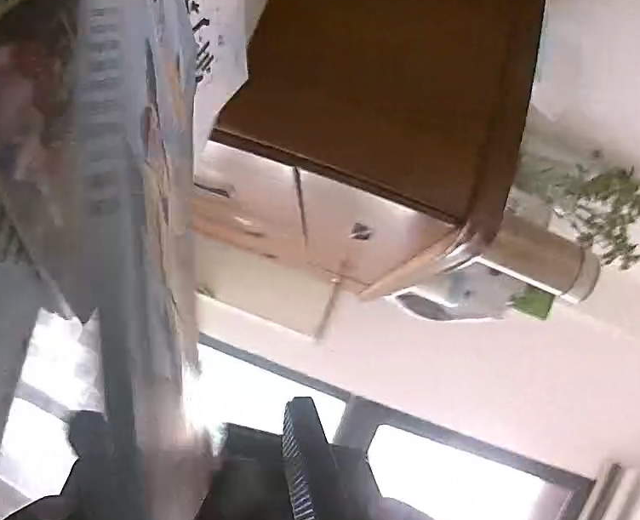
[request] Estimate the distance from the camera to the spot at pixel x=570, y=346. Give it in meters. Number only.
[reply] 1.63
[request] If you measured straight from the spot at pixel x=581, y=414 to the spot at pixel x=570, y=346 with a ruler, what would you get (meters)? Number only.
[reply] 0.26
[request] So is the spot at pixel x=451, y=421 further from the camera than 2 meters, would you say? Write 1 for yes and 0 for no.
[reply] 0
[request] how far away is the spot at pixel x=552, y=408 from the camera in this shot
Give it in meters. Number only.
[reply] 1.65
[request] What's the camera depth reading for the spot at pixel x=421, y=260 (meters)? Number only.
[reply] 0.60
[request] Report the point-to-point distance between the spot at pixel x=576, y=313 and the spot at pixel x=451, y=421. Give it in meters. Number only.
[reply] 0.56
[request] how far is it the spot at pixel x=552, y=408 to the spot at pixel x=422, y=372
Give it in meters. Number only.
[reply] 0.50
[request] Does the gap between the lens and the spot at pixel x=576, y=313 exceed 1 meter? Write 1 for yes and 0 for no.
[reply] 1
